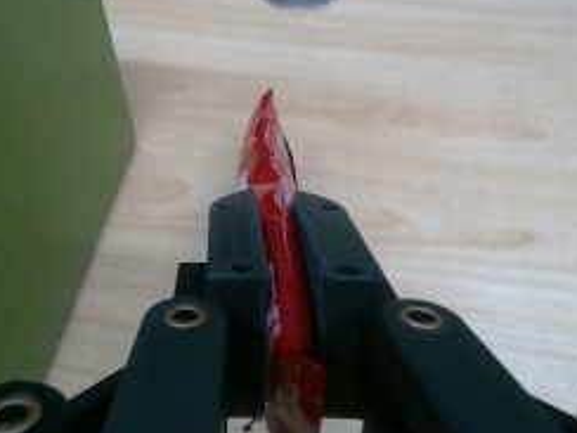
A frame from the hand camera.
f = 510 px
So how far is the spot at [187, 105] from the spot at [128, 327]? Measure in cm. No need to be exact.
12 cm
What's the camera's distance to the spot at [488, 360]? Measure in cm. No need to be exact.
7 cm
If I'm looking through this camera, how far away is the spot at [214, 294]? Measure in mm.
76 mm
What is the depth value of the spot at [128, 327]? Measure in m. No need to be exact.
0.17 m
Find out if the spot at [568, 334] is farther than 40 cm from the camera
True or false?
False
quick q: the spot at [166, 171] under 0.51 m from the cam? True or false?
True
